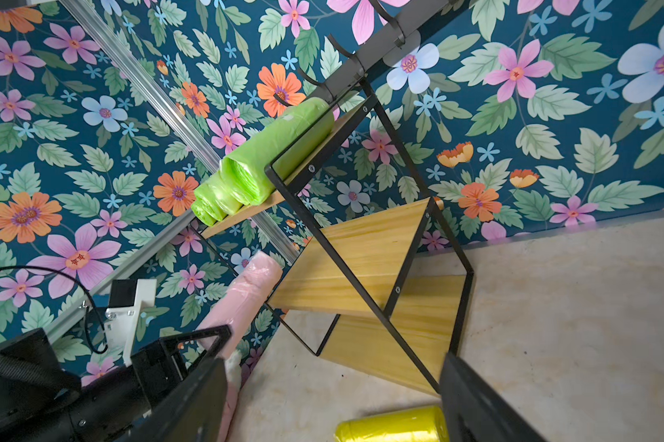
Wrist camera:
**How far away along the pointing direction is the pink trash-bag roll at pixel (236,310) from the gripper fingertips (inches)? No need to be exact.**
8 in

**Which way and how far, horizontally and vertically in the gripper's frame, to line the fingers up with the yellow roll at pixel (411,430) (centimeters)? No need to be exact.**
right: 10 cm, down: 27 cm

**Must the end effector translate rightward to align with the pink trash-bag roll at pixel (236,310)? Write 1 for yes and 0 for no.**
0

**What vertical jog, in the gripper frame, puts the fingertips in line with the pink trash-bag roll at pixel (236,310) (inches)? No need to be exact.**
down: 6 in

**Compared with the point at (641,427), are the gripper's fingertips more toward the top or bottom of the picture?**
top

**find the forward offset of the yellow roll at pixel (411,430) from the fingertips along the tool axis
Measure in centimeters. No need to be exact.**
12 cm

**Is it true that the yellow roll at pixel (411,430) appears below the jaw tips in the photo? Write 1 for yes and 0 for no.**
1

